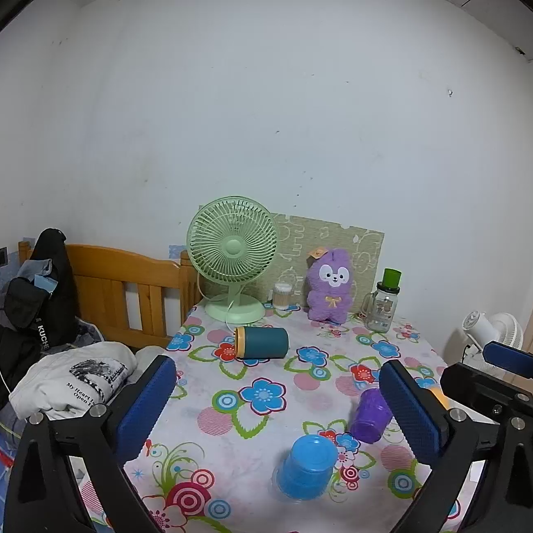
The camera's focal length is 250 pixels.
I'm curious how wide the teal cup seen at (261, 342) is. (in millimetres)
70mm
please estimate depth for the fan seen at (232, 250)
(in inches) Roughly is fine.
22in
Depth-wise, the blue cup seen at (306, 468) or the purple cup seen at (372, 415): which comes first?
the blue cup
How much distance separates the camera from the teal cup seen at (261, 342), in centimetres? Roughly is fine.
51cm
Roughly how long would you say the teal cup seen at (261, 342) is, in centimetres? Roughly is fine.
12cm
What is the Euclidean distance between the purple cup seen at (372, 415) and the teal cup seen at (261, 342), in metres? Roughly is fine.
0.27m
